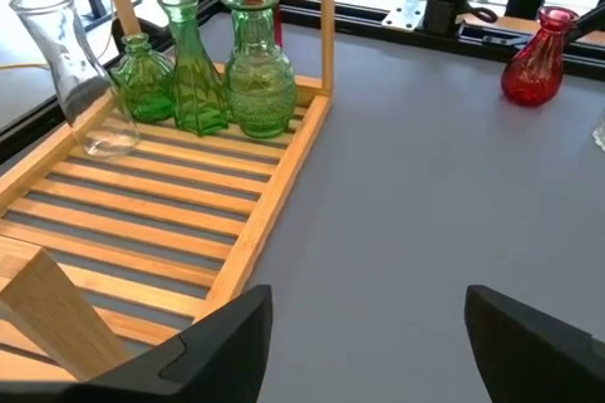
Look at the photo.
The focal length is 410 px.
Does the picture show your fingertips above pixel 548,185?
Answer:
No.
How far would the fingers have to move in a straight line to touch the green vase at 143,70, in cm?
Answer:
About 41.9 cm straight-line.
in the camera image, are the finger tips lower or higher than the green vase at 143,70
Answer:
The finger tips are lower in the camera image.
